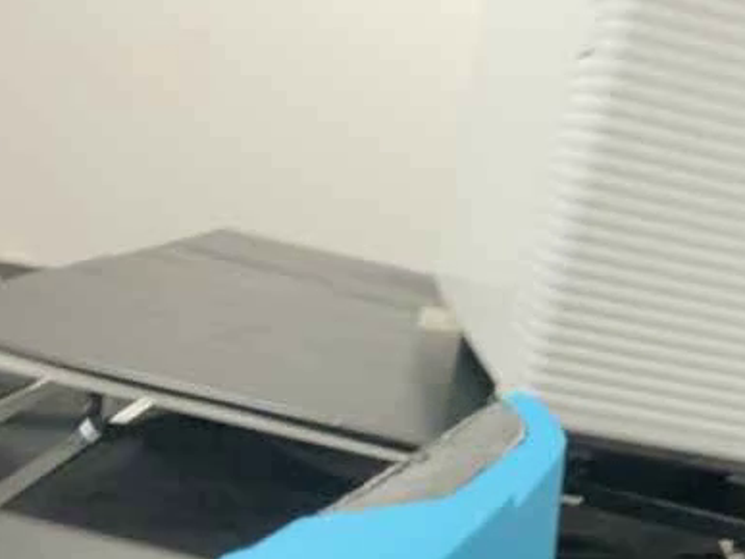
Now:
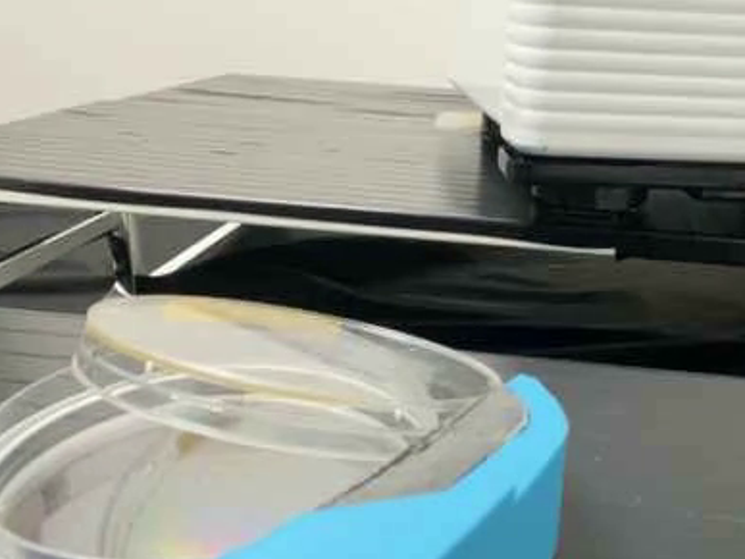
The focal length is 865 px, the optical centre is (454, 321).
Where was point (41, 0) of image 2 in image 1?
[54, 132]
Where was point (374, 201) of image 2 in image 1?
[369, 419]
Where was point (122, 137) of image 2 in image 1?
[133, 307]
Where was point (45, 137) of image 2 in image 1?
[63, 299]
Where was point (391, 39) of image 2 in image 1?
[379, 220]
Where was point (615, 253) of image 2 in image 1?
[582, 501]
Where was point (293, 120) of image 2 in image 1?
[287, 300]
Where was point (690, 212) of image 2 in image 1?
[646, 471]
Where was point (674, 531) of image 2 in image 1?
out of view
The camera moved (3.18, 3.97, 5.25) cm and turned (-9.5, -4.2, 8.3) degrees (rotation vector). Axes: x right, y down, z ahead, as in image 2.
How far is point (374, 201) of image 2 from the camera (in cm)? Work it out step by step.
Same point in image 1: (369, 419)
Lens distortion: small
Corrected for the turn = (369, 419) rotated by (9.5, 4.2, -8.3) degrees = (437, 282)
Disparity in y = 282 - 201 = 81 px
Pixels from centre = 282 - 321 = -39 px
Depth = (focal length · move down - pixels from centre · move ahead) / disparity = (865 · 3.97 - (-39) · 5.25) / 81 = (3434.05 - (-204.75)) / 81 = 3638.8 / 81 = 44.9 cm
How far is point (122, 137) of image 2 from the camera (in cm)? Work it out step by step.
Same point in image 1: (133, 307)
Lens distortion: small
Corrected for the turn = (133, 307) rotated by (9.5, 4.2, -8.3) degrees = (191, 206)
Disparity in x = 191 - 122 = 69 px
Pixels from centre = 191 - 454 = -263 px
Depth = (focal length · move right - pixels from centre · move ahead) / disparity = (865 · 3.18 - (-263) · 5.25) / 69 = (2750.7 - (-1380.75)) / 69 = 4131.45 / 69 = 59.9 cm
